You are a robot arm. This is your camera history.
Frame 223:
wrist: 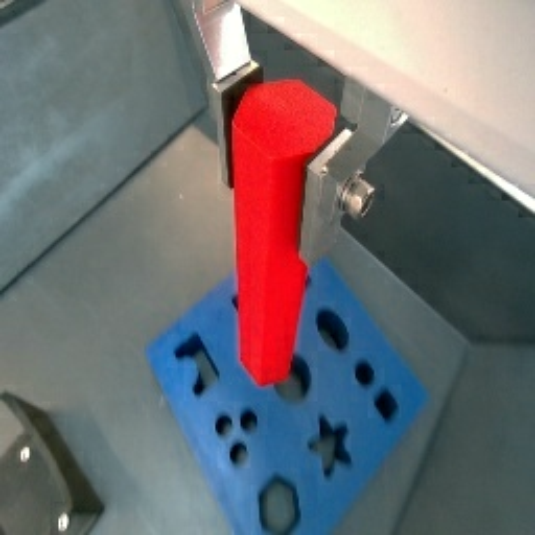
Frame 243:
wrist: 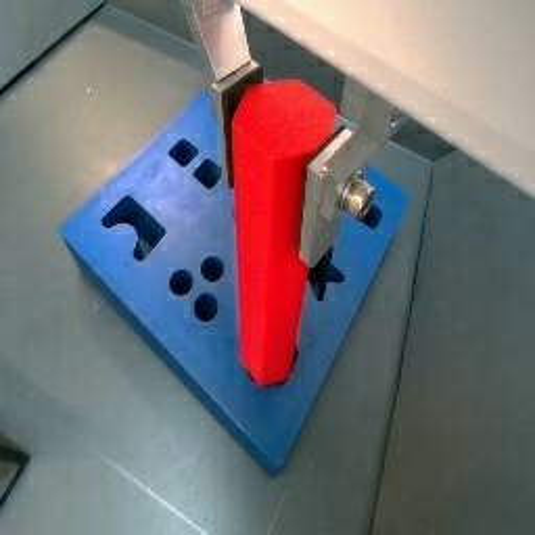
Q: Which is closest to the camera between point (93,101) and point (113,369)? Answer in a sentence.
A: Looking at point (93,101) and point (113,369), what sits nearer the lens is point (113,369).
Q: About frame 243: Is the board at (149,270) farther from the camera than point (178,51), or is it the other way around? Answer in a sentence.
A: Of the pair the board at (149,270) and point (178,51), the one farther out is point (178,51).
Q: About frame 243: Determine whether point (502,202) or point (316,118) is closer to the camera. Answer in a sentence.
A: The nearer to the camera, of point (502,202) and point (316,118), is point (316,118).
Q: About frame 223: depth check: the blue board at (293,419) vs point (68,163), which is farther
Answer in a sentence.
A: Looking at the blue board at (293,419) and point (68,163), the one further back is point (68,163).
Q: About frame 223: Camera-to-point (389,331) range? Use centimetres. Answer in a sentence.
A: Point (389,331) appears at a camera distance of 44.1 centimeters.
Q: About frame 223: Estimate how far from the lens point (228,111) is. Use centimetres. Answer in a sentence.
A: The estimated depth of point (228,111) from the camera is 13.2 centimeters.
